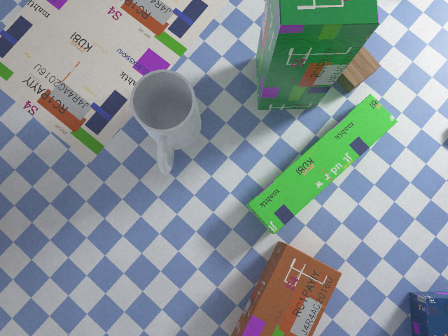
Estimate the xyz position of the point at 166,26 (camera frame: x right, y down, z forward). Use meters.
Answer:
(-0.076, -0.188, 0.516)

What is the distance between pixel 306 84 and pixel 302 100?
0.055m

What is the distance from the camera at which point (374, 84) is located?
50.3cm

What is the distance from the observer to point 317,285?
0.403 metres

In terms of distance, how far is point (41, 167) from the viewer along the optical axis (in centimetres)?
49.1

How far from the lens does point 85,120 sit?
49.9 centimetres

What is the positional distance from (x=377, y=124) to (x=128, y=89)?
312 millimetres

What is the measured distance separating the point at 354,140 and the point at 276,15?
0.208 metres

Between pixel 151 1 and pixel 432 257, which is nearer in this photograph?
pixel 432 257

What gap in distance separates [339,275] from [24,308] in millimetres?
370

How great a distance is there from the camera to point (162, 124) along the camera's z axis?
493 mm

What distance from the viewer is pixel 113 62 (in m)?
0.509

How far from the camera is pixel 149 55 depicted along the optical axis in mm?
510

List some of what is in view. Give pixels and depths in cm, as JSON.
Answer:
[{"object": "mug", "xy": [165, 110], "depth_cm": 49.6}]

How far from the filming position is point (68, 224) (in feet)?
1.577

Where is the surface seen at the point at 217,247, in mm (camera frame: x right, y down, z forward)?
(-8, 97, 475)

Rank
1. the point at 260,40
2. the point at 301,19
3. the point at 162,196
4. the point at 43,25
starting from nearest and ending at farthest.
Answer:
1. the point at 301,19
2. the point at 260,40
3. the point at 162,196
4. the point at 43,25

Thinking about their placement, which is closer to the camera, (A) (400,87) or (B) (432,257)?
(B) (432,257)
